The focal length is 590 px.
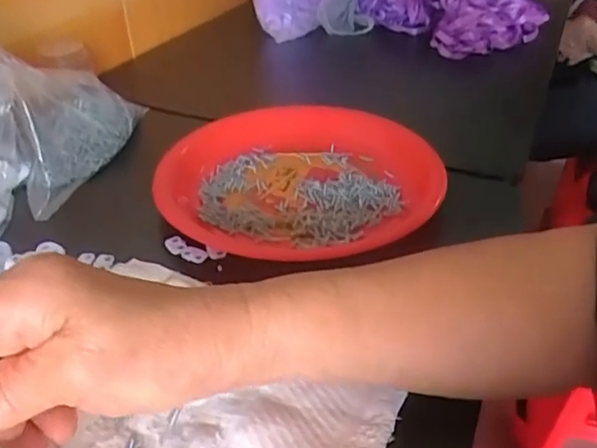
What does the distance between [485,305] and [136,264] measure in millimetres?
238

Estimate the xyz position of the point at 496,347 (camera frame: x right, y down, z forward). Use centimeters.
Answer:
(9.9, 6.2, 29.1)

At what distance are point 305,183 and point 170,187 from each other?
0.112m

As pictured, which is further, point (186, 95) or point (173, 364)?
point (186, 95)

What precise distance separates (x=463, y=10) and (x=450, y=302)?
0.623m

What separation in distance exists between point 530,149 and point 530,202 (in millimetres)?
247

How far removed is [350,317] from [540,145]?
40.92 inches

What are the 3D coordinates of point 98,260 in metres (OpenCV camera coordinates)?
(-0.141, 0.026, 0.432)

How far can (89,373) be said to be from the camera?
8.66 inches

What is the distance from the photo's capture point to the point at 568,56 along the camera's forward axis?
118.1cm

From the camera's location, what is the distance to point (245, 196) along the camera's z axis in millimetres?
489

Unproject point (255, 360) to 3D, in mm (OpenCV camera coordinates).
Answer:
(-18, 58, 257)

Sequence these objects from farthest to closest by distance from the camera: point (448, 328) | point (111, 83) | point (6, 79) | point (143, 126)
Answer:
point (111, 83) > point (143, 126) > point (6, 79) > point (448, 328)

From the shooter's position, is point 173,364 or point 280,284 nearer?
point 173,364

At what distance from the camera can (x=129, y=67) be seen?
751mm

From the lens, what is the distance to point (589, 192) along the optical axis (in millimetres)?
931

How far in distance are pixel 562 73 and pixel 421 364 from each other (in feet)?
3.591

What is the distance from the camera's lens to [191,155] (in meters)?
0.469

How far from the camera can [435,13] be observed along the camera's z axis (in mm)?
869

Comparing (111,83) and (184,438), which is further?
(111,83)

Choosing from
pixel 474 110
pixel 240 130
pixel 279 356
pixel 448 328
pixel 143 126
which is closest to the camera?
pixel 279 356

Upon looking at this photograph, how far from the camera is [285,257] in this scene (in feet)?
1.314

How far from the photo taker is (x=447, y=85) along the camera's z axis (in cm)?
93.8
